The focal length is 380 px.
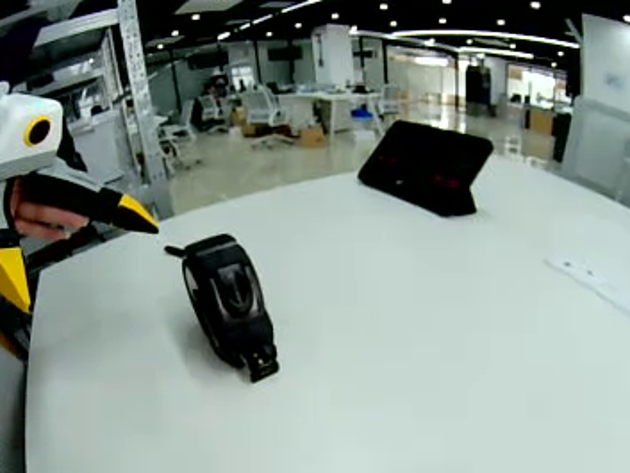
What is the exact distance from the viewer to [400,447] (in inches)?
7.73

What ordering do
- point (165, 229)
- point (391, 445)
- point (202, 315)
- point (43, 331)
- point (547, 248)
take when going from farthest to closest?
point (165, 229) > point (547, 248) > point (43, 331) > point (202, 315) > point (391, 445)

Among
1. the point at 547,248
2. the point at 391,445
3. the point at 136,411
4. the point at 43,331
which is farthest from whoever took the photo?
the point at 547,248

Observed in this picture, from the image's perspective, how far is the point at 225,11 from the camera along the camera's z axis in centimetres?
493.7

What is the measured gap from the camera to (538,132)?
4462mm

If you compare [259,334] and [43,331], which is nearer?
[259,334]

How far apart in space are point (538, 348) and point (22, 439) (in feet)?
1.47

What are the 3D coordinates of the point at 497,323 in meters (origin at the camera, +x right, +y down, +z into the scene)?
(0.162, 0.068, 0.300)

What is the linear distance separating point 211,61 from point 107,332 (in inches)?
234.51

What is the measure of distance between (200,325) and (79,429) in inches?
5.45

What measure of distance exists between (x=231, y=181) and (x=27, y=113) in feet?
9.90

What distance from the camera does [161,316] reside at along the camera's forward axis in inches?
13.01

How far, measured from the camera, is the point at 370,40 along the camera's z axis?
5413mm

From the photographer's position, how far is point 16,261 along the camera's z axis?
18.7cm

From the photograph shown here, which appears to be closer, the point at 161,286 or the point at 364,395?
the point at 364,395

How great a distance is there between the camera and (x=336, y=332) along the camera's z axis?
0.977 feet

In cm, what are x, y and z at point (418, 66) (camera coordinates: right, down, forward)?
(164.7, -278.1, 547.6)

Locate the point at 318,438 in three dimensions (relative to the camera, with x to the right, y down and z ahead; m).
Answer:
(0.004, 0.121, 0.205)

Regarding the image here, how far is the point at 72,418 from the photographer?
21.7cm

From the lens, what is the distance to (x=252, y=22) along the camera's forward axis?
5.22 m

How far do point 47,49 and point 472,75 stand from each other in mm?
5769

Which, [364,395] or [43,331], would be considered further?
[43,331]

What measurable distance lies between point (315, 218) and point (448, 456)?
1.224ft
